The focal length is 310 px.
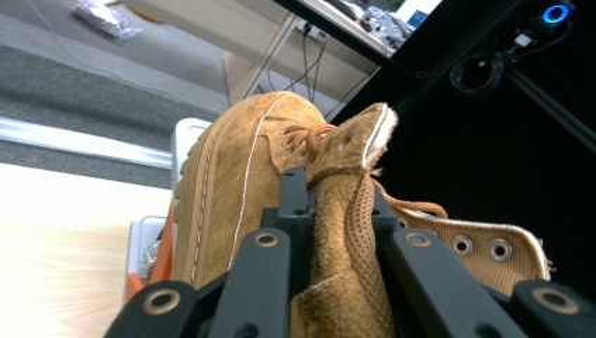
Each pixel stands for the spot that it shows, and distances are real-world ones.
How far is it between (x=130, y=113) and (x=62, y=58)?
0.368m

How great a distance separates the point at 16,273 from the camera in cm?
27.9

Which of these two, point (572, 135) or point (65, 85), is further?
point (65, 85)

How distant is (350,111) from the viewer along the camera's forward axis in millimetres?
1463

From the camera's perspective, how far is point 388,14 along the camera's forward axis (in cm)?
186.1

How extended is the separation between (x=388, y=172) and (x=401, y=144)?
0.135 meters

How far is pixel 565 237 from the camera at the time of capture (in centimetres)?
94.4

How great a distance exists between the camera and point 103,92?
131.6 centimetres

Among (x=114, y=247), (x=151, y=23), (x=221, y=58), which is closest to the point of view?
(x=114, y=247)

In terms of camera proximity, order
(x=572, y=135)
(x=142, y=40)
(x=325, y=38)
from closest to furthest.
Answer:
1. (x=572, y=135)
2. (x=325, y=38)
3. (x=142, y=40)

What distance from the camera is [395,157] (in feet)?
4.402

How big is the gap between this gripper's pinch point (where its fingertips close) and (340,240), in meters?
0.038

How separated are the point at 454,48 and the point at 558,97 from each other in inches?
14.70

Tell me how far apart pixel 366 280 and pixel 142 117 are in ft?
4.884

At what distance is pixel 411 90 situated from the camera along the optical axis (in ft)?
4.108

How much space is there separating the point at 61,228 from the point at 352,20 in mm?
1585

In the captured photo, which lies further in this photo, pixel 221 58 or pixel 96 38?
pixel 221 58

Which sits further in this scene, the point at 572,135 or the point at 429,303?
the point at 572,135

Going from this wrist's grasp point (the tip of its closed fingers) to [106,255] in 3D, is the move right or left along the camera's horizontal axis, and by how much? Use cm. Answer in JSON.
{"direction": "left", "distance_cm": 21.9}

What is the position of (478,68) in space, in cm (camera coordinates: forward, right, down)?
(108.4, 64.8, -36.2)

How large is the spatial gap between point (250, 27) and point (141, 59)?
0.637 metres

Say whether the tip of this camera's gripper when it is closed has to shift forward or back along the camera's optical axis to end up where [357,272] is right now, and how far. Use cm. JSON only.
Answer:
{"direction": "back", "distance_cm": 4.1}

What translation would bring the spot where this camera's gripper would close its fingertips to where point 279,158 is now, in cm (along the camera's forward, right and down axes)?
(4.0, -1.9, -1.3)

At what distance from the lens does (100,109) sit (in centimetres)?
125.3

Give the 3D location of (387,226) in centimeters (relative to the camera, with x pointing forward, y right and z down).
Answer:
(8.2, 2.4, 1.5)

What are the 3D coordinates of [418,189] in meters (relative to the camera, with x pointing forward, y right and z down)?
(1.279, 0.506, 0.084)

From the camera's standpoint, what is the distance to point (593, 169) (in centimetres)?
89.6
